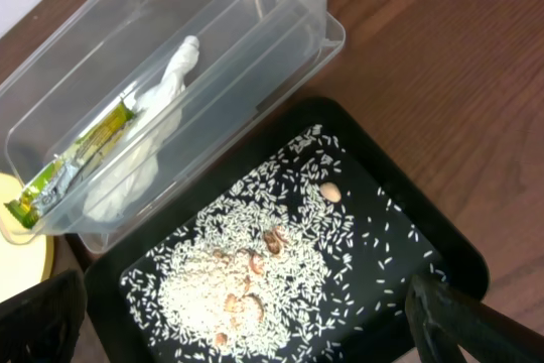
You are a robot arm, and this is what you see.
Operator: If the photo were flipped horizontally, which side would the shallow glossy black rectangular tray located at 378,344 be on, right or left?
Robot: Left
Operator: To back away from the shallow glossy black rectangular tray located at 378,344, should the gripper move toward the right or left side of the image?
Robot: Left
